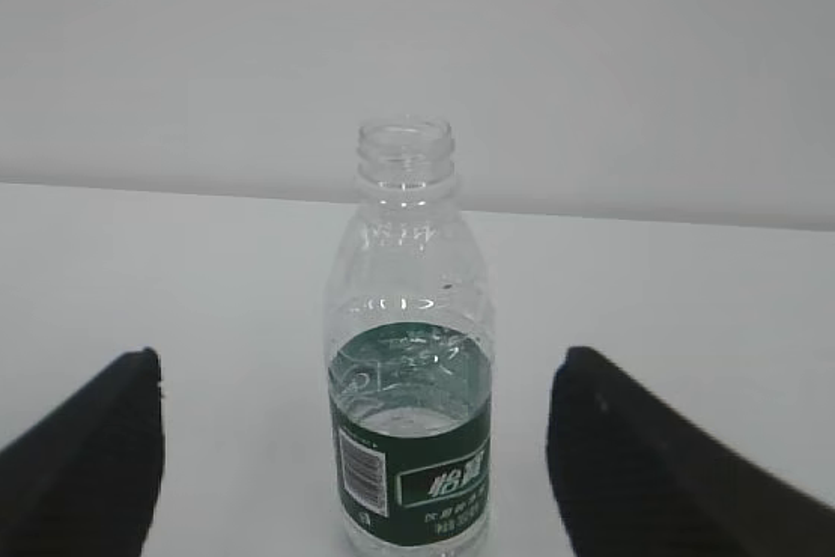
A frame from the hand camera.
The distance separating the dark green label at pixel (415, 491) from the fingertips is 153mm.
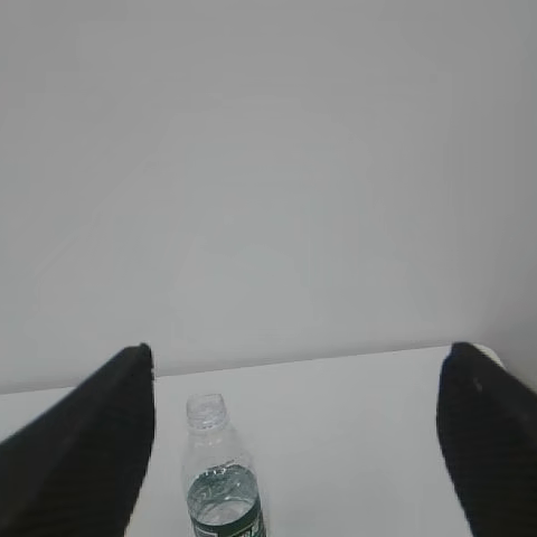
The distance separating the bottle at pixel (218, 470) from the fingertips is 352mm.
